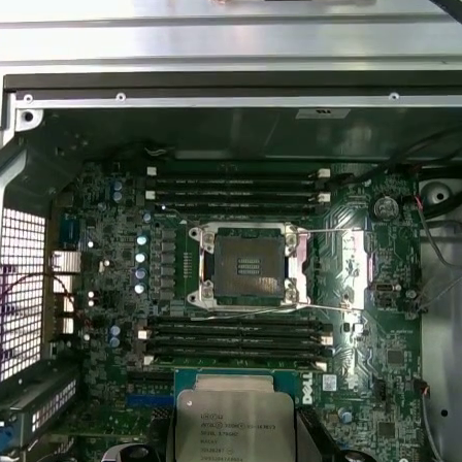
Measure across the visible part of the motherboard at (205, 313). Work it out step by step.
Physical size ≈ 30.4 cm
Edges: (55, 310), (418, 318)
Size in pixels = √((418 − 55)² + (318 − 310)²) = 363 px
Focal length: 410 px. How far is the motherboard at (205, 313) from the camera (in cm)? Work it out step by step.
Distance from the camera = focal length × physical size ÷ size in pixels = 410 × 30.4 ÷ 363 = 34.3 cm
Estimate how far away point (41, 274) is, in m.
0.31
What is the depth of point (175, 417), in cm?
13.9
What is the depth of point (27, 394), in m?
0.27
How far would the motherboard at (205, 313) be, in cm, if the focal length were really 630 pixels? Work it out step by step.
Distance from the camera = focal length × physical size ÷ size in pixels = 630 × 30.4 ÷ 363 = 52.8 cm
